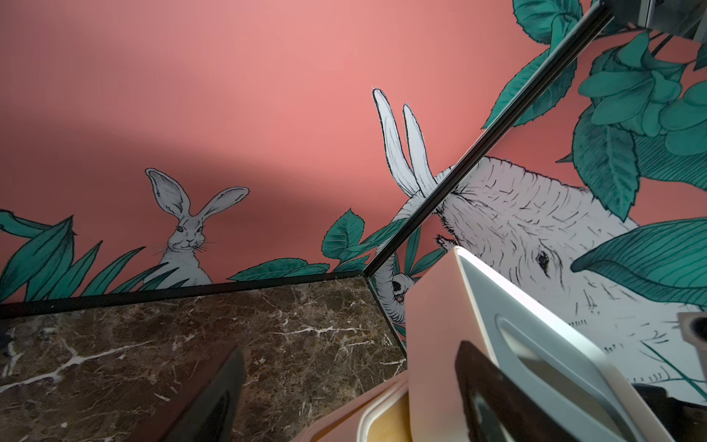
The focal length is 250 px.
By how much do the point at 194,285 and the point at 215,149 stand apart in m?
0.36

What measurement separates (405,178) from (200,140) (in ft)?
1.70

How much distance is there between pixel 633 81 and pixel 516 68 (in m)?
0.22

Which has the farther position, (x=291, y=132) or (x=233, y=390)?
(x=291, y=132)

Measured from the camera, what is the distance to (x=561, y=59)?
0.61 metres

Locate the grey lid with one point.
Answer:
(543, 344)

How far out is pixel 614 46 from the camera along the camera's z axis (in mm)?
561

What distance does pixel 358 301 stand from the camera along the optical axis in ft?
2.77

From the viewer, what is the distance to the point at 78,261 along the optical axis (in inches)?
17.04

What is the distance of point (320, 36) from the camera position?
38.2 cm

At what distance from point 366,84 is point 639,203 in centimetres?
60.4

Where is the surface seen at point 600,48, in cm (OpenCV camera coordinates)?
(59.4, -36.4, 57.8)

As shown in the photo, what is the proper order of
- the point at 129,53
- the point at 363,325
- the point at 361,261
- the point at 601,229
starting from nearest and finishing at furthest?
the point at 129,53
the point at 601,229
the point at 363,325
the point at 361,261

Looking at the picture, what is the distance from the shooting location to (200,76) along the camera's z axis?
0.34 meters

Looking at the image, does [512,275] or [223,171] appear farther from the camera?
[512,275]

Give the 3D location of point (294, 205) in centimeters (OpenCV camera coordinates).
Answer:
(-12.7, -2.1, 59.0)

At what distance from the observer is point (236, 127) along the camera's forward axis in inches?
16.27

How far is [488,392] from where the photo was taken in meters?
0.07
